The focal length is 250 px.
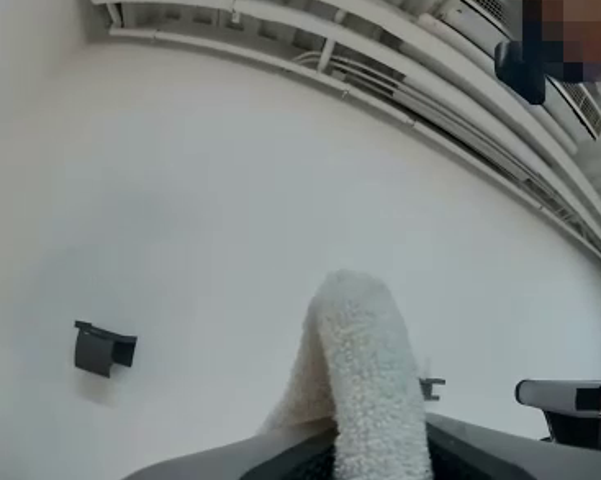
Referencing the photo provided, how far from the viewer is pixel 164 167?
3.508 feet

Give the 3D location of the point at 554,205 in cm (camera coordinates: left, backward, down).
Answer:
(-230.8, -158.0, -47.7)

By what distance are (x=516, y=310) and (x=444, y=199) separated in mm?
876

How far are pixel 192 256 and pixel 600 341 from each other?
3.66 metres

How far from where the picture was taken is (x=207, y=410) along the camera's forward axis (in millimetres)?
726

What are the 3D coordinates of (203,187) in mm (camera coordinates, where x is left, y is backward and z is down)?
(398, -1064, -219)

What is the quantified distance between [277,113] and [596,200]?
256.1 cm

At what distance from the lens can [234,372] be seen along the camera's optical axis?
0.80 m

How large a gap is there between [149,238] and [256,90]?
0.94 m

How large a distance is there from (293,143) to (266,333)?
2.937 feet

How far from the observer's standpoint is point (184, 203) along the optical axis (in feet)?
3.35

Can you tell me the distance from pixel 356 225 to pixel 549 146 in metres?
1.49

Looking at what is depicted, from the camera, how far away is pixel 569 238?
66.46 inches

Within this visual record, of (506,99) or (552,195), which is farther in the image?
(552,195)

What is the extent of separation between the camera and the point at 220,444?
67.8cm

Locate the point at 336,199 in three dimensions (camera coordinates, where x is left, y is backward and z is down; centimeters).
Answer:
(-16.1, -116.8, -19.3)

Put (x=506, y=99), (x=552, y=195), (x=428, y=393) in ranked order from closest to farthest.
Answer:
(x=428, y=393) < (x=506, y=99) < (x=552, y=195)

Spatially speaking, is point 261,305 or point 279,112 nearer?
point 261,305

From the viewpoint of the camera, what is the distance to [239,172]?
1.12 metres

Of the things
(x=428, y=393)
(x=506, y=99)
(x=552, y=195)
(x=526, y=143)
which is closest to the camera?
(x=428, y=393)

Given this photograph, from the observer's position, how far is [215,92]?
1298mm

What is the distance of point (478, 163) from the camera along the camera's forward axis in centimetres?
144.3

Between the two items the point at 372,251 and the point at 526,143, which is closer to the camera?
the point at 372,251
